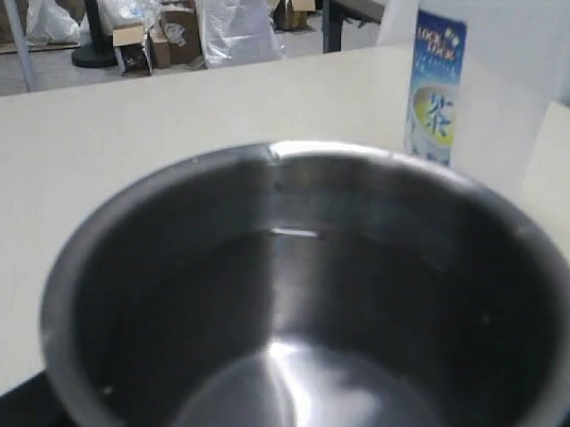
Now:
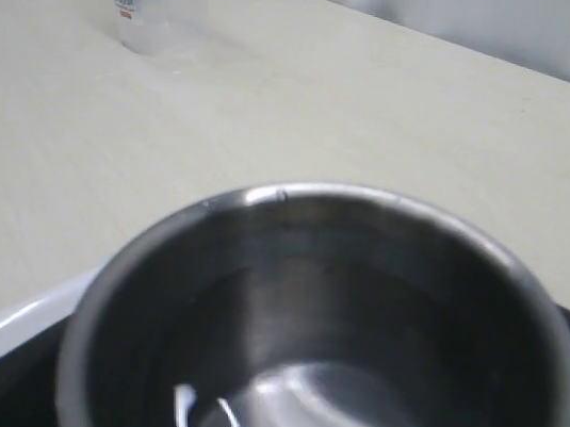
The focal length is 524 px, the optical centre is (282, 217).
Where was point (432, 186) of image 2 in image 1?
out of view
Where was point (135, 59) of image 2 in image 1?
hidden
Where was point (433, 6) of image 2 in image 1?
out of view
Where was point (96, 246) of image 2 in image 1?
out of view
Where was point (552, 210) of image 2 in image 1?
out of view
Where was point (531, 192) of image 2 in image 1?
out of view
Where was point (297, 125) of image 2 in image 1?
out of view
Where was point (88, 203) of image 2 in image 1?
out of view
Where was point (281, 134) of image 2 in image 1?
out of view
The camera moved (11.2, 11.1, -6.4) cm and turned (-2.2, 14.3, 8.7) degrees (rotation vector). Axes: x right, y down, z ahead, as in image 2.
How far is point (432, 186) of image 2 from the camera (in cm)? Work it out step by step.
Same point in image 1: out of view, so can't triangulate
Depth by eye ≈ 26.1 cm
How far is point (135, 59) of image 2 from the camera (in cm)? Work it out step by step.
Same point in image 1: hidden, so can't triangulate
Depth by eye ≈ 39.2 cm
